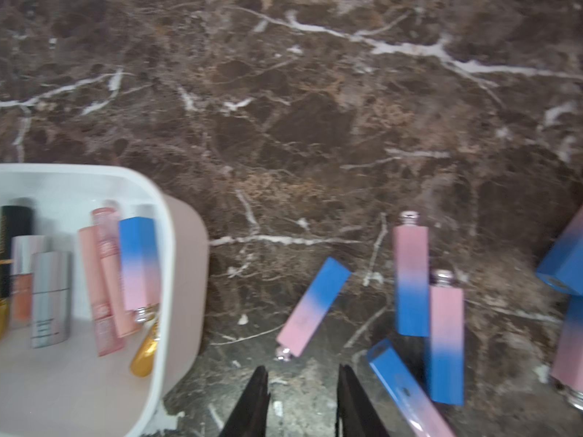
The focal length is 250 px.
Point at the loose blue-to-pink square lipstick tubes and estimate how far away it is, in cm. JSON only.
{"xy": [314, 306], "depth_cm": 17.6}
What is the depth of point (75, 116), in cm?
24.9
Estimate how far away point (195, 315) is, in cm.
18.3
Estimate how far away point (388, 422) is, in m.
0.179
